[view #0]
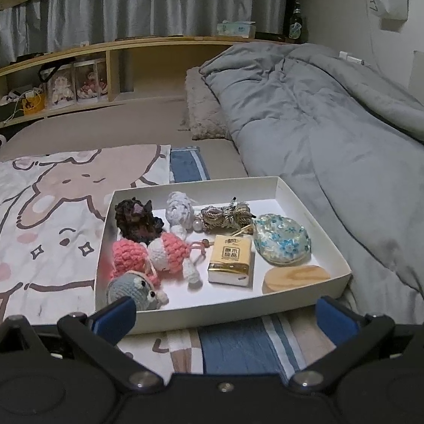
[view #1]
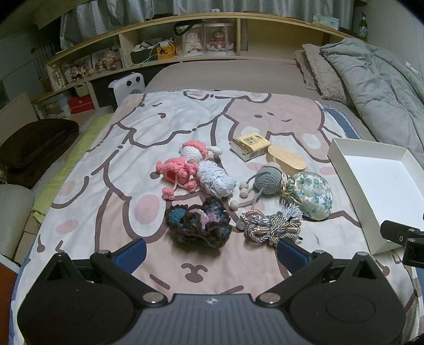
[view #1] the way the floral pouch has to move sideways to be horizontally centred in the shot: left.
